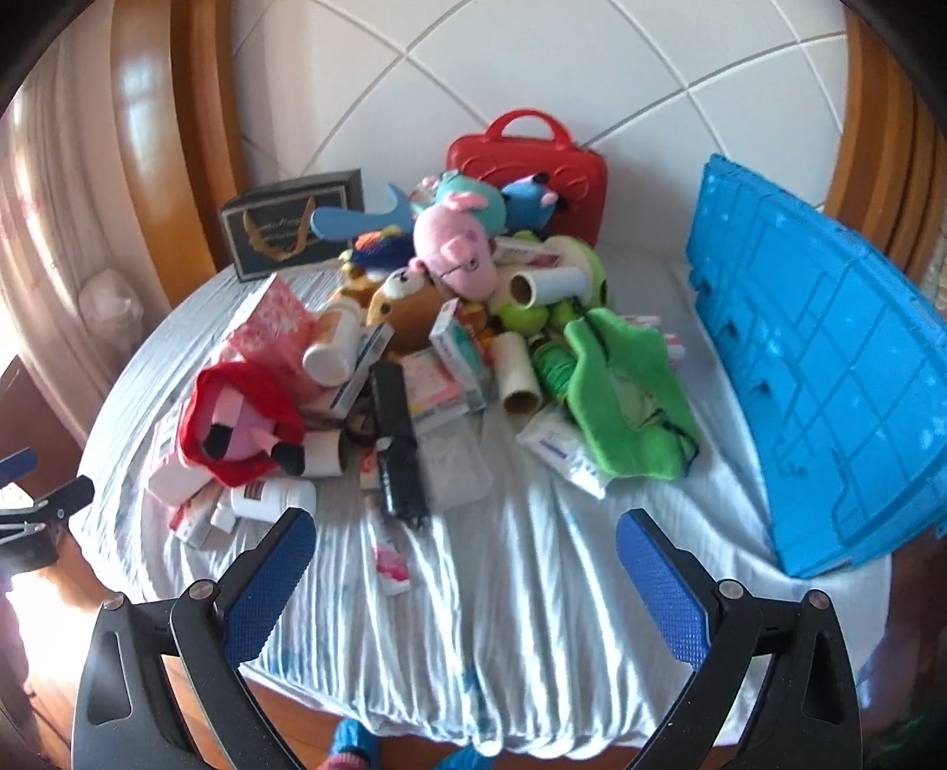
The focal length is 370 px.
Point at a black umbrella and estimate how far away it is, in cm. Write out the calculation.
Position in the image: (400, 442)
Edge pixels: (378, 448), (417, 441)
Span in the image = sqrt((417 - 378)^2 + (448 - 441)^2) = 40 px
Actual span: about 3.6 cm
Depth = focal length * actual span / span in the image = 370 * 3.6 / 40 = 33.3 cm
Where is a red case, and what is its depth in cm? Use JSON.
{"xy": [533, 166], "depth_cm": 52.3}
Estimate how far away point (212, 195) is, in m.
0.670
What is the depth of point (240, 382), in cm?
26.3
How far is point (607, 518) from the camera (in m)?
0.320
